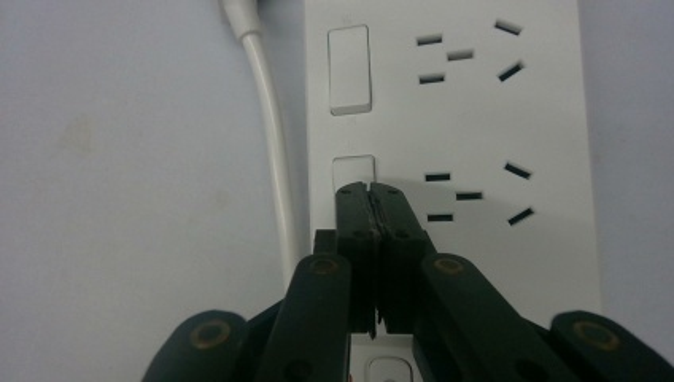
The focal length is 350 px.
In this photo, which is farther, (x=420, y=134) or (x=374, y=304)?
(x=420, y=134)

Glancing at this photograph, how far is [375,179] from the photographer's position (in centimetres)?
11.5

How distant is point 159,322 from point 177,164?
0.074 meters

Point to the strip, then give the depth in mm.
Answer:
[477,120], 107 mm

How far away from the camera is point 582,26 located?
0.123m

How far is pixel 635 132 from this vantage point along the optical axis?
0.118 m

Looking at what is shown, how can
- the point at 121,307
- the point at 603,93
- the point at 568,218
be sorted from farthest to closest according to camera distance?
the point at 121,307 > the point at 603,93 > the point at 568,218

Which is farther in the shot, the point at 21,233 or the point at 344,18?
the point at 21,233

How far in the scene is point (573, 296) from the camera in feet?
0.326

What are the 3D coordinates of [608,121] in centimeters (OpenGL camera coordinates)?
(9.5, 2.4, -12.0)

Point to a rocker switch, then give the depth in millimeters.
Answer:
(355,169), 116 millimeters

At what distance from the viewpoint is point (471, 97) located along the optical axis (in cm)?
10.7

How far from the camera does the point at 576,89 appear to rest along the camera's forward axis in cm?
10.1

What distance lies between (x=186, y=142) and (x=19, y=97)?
11.0cm

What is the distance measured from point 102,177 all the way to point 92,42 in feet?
0.232

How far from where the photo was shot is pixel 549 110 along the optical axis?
0.335 feet

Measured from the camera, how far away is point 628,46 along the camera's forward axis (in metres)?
0.120

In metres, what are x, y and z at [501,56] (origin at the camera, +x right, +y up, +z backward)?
(0.051, 0.041, -0.106)
